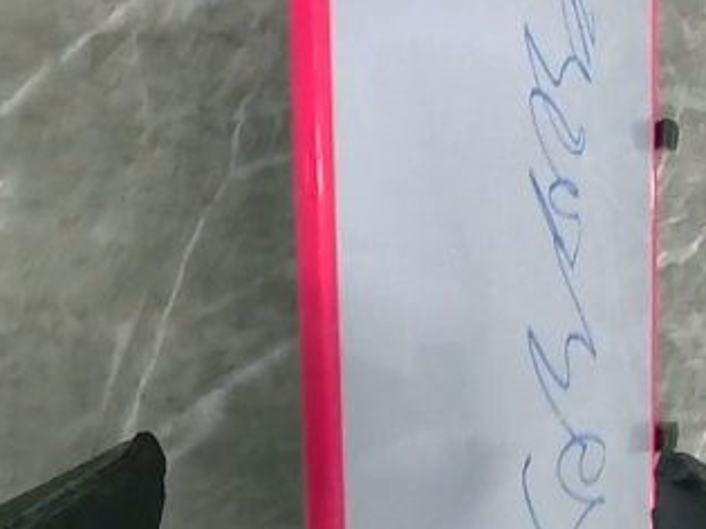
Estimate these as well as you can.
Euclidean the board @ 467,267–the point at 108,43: 7.7 in
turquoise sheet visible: False
